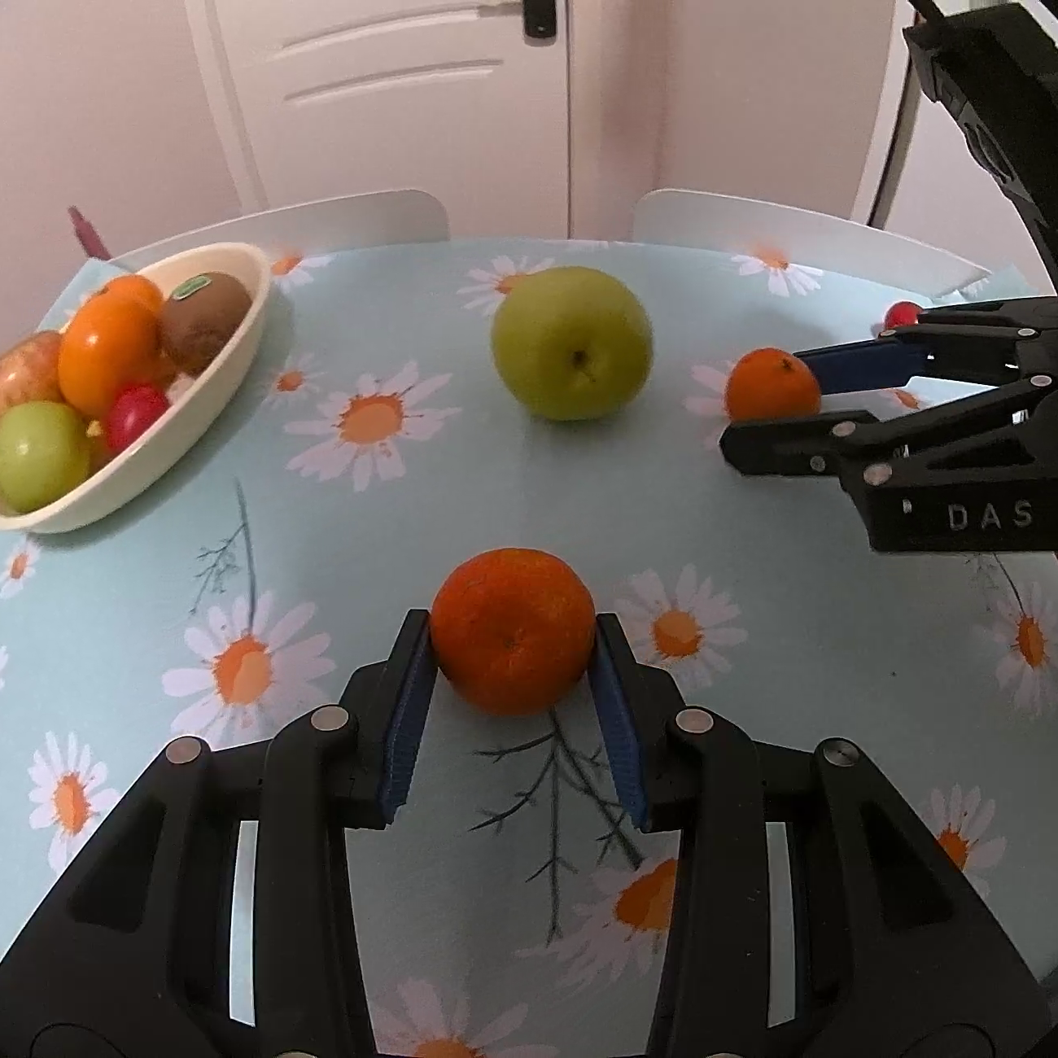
Q1. Please state where the green apple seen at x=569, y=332 is relative to the camera as three numbers (x, y, z) in inches, using axes x right, y down, z forward.
A1. 0.6, -1.9, 5.7

